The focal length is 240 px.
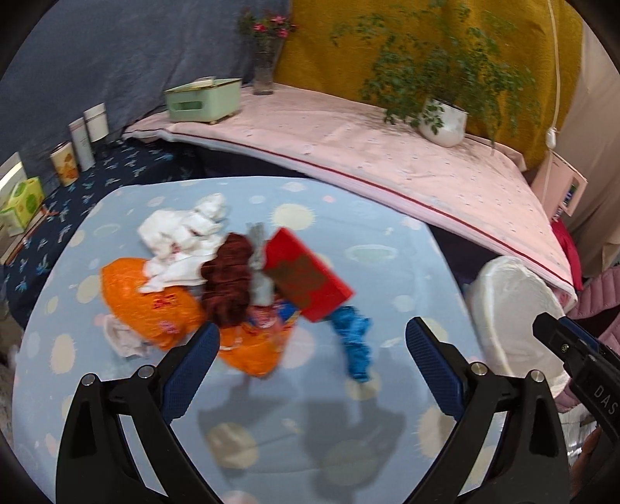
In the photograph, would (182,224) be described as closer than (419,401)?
No

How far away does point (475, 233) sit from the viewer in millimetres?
338

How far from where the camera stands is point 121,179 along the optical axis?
0.46 m

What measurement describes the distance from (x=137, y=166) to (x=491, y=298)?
83.1cm

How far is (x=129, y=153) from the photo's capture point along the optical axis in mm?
571

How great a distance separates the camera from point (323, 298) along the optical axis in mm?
220

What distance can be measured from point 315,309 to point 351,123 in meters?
0.58

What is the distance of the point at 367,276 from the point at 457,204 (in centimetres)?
23.7

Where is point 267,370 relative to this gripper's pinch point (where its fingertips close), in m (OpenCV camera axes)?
(-0.036, 0.065, 0.050)

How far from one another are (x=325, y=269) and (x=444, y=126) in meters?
0.63

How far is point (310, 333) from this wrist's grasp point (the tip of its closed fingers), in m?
0.11

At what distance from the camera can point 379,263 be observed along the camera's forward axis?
0.30m

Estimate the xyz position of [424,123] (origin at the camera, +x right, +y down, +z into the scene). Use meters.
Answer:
(0.339, -0.383, 0.581)

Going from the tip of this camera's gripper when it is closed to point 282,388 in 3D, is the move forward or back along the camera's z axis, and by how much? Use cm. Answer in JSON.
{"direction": "forward", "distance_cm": 5.7}

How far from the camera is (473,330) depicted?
0.24m

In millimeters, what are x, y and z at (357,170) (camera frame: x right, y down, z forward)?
(80, -141, 391)

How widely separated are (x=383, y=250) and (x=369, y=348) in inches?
5.79

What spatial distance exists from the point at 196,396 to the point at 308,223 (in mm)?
262

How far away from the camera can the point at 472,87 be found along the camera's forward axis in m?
0.40

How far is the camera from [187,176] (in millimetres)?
644

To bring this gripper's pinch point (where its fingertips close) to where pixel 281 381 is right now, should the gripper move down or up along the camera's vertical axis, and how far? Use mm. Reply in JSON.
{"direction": "down", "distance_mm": 82}

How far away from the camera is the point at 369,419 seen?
17.1 cm

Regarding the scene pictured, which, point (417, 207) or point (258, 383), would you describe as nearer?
point (258, 383)

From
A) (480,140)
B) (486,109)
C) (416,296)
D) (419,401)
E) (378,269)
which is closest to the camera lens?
(419,401)

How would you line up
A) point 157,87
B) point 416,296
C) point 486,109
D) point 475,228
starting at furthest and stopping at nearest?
1. point 157,87
2. point 486,109
3. point 475,228
4. point 416,296

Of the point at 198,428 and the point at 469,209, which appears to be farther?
the point at 469,209

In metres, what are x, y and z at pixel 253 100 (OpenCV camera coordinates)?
(-0.218, -0.569, 0.752)
